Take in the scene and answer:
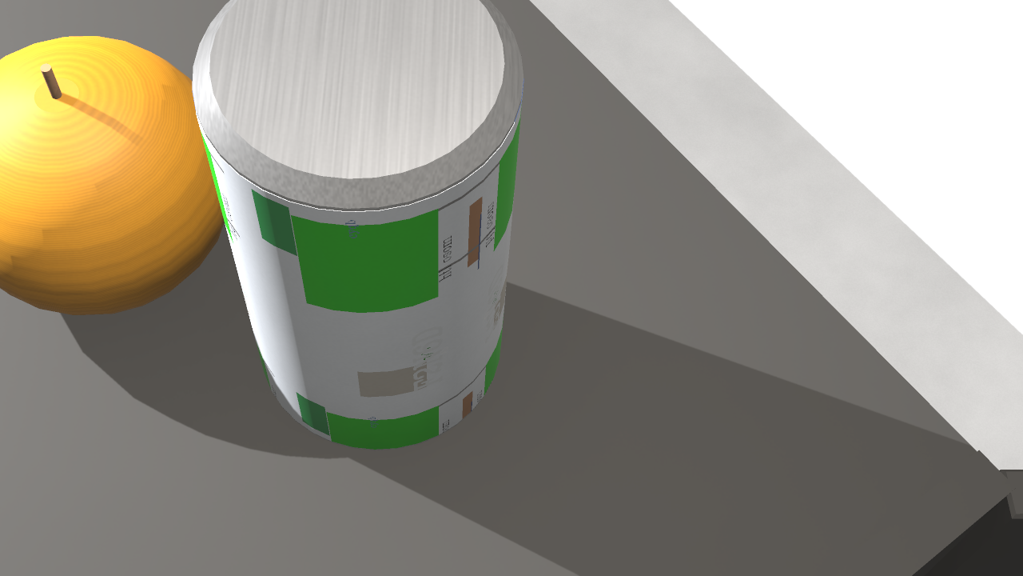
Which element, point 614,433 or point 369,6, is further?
point 614,433

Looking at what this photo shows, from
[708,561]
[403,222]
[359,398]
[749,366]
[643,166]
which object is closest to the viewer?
[403,222]

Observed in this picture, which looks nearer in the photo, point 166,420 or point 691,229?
point 166,420

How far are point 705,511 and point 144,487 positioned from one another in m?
0.147

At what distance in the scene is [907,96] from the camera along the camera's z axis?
728 millimetres

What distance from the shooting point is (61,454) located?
1.113 ft

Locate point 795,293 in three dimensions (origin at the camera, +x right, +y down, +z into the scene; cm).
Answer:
(8.3, 0.2, 37.5)

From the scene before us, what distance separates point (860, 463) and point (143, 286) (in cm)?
19.6

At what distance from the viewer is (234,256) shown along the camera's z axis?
29.4cm

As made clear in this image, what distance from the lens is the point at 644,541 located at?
1.098 feet

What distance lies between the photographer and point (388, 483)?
13.36 inches

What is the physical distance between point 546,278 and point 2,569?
0.538 feet

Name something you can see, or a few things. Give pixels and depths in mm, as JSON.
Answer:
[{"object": "can", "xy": [367, 202], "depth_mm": 241}]

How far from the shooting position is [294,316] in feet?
0.933

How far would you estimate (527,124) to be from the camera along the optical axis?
0.402m

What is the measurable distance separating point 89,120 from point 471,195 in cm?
11.3

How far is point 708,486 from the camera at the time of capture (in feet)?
1.126

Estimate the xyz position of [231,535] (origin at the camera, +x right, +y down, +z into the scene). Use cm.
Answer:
(-7.2, 6.3, 33.0)
